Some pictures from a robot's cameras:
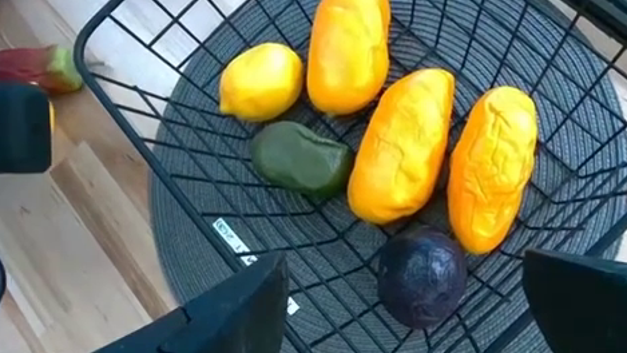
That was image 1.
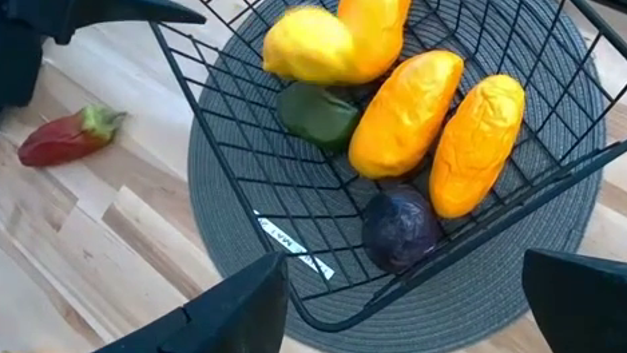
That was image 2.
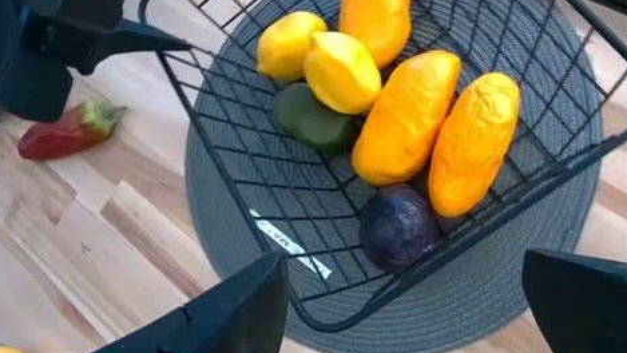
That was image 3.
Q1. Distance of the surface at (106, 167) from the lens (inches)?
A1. The camera is 19.4 in from the surface at (106, 167).

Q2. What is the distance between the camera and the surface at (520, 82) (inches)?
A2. The surface at (520, 82) sits about 13.5 in away.

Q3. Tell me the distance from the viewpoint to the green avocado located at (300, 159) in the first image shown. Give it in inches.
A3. Maybe 12.0 in.

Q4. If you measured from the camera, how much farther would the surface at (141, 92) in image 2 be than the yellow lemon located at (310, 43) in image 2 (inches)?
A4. The surface at (141, 92) in image 2 sits 7.2 in further back.

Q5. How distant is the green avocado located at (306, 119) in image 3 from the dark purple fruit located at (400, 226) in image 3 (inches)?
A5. roughly 4.7 in

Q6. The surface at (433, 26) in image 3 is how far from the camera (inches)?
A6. The camera is 15.1 in from the surface at (433, 26) in image 3.

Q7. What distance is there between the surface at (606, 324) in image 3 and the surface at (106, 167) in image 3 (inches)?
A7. Estimated: 19.9 in.

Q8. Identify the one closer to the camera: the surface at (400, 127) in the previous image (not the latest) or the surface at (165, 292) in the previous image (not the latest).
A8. The surface at (400, 127) in the previous image (not the latest) sits closer.

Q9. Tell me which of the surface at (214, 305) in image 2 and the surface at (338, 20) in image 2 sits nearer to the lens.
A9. That's the surface at (214, 305) in image 2.

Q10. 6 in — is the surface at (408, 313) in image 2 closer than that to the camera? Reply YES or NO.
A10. NO

